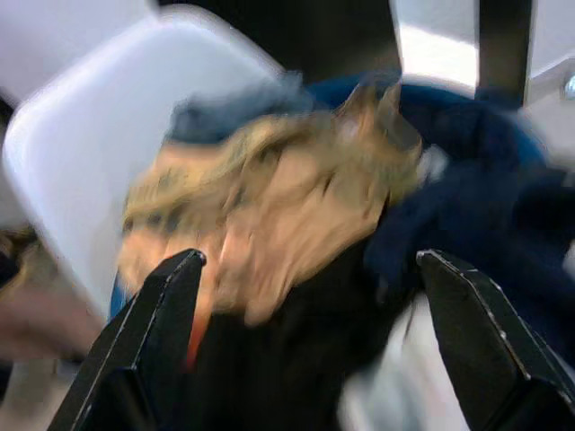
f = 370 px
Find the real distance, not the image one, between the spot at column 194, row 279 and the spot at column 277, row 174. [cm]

18.2

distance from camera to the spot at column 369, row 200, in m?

0.247

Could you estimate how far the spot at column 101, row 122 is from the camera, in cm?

36.2

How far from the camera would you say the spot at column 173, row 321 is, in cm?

8.7

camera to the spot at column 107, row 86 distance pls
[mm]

365

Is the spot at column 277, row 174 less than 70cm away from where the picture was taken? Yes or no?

Yes.

